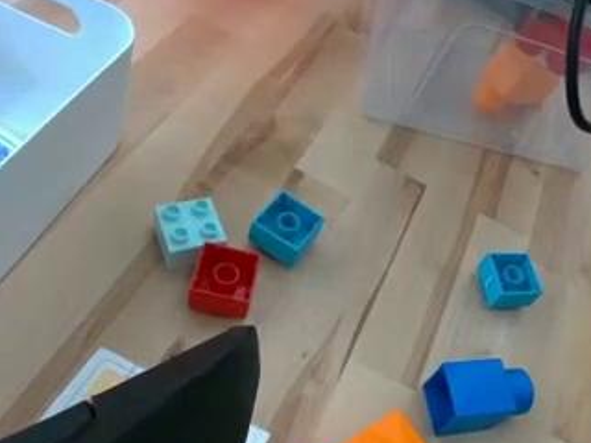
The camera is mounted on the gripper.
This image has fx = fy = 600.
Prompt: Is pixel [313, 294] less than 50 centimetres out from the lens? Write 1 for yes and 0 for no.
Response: 1

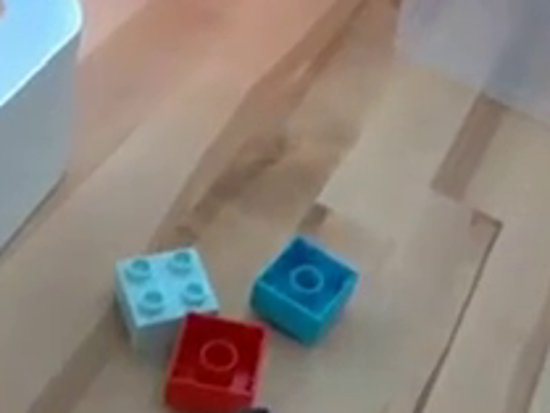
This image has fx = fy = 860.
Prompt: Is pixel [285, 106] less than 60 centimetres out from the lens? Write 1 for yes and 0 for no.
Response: 1

